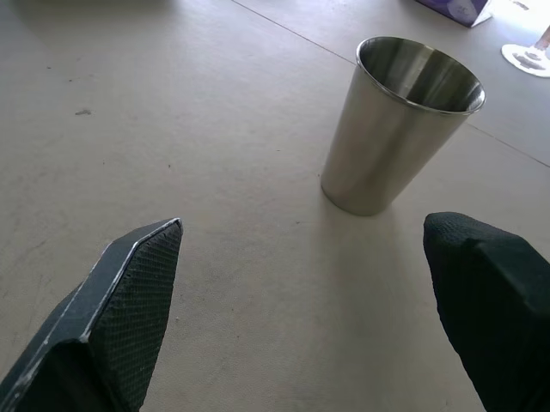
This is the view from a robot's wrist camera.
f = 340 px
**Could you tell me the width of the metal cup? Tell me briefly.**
The metal cup has a width of 5.2 cm.

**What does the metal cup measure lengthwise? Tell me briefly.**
The estimated length of the metal cup is 9.1 cm.

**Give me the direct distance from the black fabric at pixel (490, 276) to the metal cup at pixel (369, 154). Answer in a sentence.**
Measured point to point, the black fabric at pixel (490, 276) and the metal cup at pixel (369, 154) are 10.8 cm apart.

